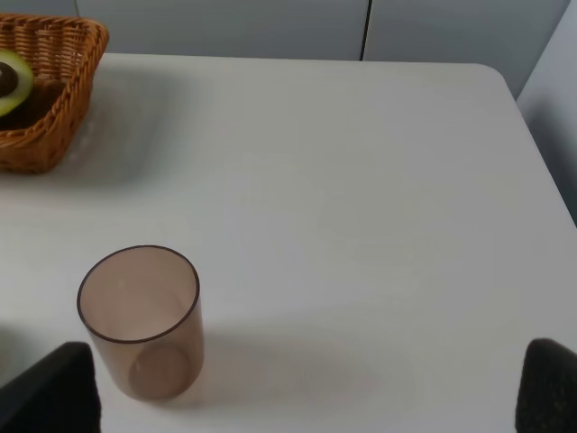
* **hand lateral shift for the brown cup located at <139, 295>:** 104 millimetres left
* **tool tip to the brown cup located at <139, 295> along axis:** 223 millimetres
